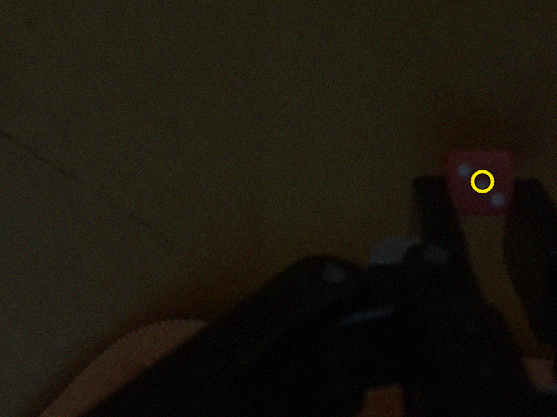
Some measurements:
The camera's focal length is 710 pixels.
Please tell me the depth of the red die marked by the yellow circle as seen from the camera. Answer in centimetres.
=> 16.7
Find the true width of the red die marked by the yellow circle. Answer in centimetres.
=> 1.6
